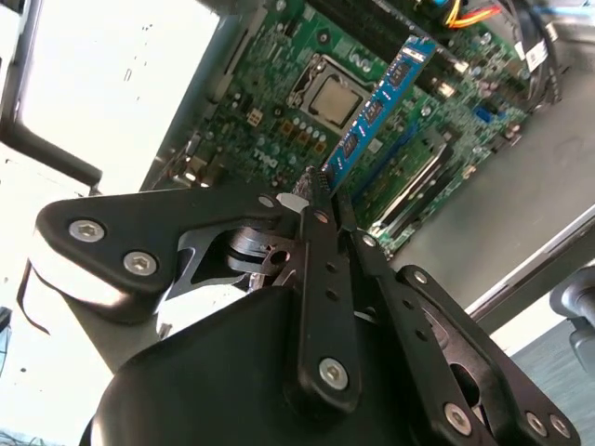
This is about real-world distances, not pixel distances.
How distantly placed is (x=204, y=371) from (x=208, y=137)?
0.32 m

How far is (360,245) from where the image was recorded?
0.408 ft

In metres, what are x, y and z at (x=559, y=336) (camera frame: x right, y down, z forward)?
(1.308, 0.581, 1.812)

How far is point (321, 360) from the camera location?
0.07 m

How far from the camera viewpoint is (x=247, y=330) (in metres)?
0.07

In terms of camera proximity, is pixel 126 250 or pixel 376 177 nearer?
pixel 126 250

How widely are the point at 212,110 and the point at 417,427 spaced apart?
328 millimetres

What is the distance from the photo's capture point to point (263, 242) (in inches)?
4.50

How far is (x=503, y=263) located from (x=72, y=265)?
0.980ft

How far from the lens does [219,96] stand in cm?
33.8

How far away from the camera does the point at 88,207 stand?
0.08 meters

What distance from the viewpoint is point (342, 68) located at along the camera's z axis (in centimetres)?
31.6

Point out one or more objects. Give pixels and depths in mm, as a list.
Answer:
- ram (380, 98): 151 mm
- processor socket (329, 93): 327 mm

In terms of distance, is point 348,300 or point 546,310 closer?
point 348,300

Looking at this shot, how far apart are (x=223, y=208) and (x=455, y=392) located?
7.2 cm

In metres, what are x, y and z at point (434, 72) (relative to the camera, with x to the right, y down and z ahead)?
(0.118, -0.126, 0.313)

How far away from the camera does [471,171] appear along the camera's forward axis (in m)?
0.36

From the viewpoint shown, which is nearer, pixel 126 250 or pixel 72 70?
pixel 126 250
